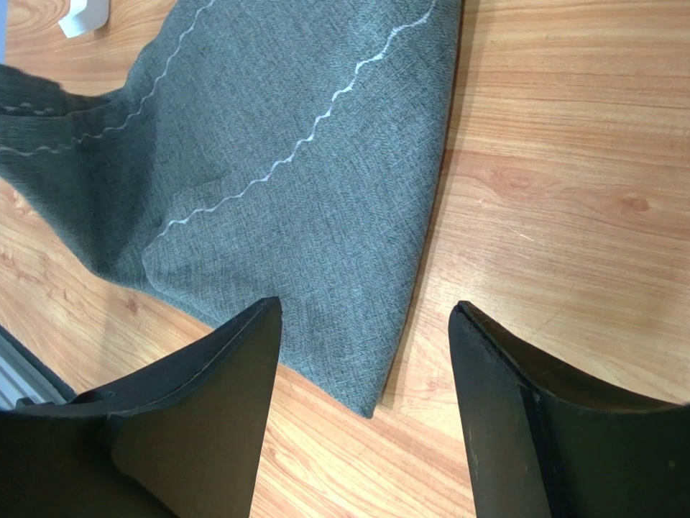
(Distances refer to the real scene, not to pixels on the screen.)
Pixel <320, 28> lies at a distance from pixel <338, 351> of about 7.2 inches.
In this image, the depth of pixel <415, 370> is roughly 9.1 inches.
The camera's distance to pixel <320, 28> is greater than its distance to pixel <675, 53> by 4.0 inches.
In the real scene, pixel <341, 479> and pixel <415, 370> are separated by 3.3 inches, point to point.
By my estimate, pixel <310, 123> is 10.6 inches from the camera.
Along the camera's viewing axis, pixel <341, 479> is 10.3 inches out.
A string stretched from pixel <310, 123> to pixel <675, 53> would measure 7.0 inches.
